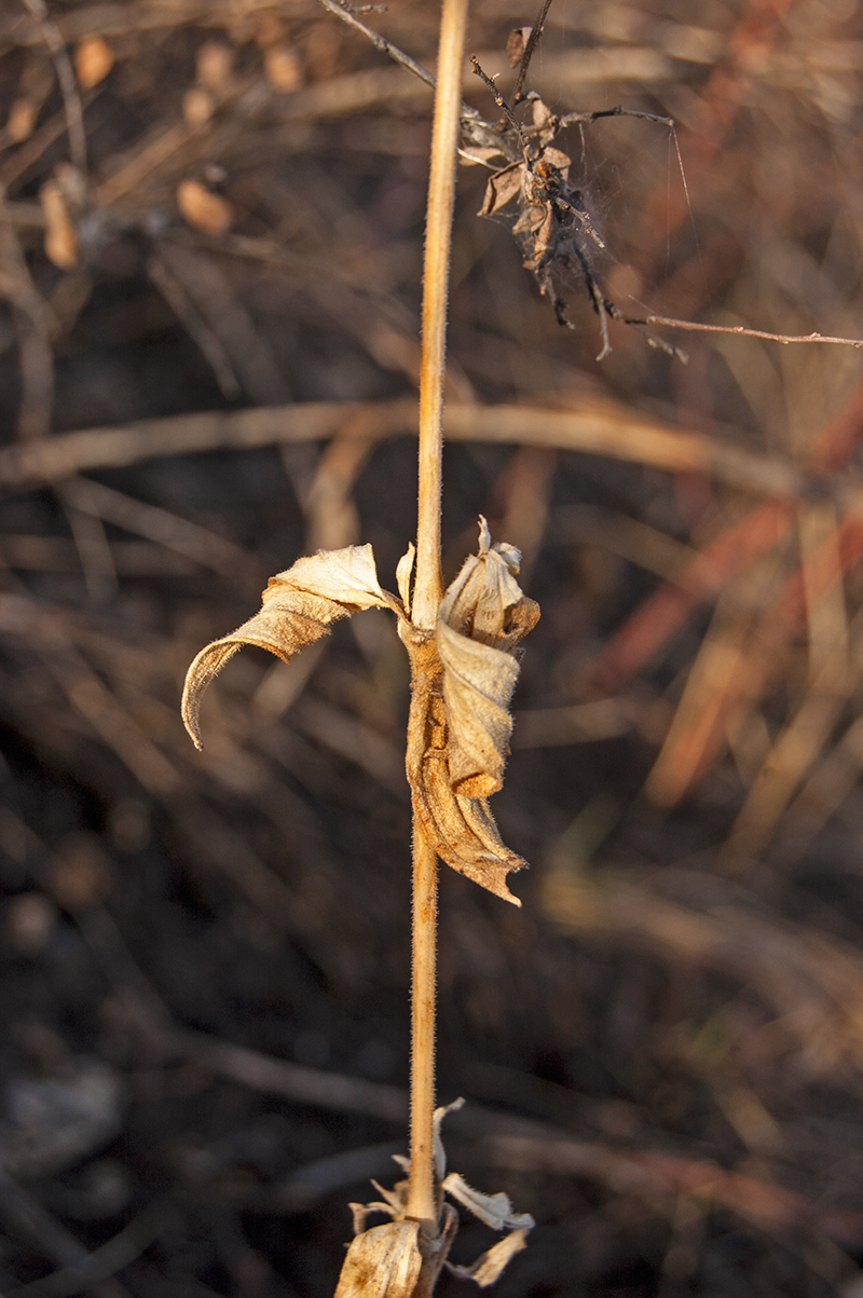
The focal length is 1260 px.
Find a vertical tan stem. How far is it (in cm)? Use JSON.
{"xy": [422, 1037], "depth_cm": 20.2}
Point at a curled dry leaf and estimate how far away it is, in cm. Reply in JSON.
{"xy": [467, 711], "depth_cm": 18.7}
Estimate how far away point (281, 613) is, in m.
0.204
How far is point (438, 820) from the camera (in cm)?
19.9
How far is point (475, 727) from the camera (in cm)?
18.7
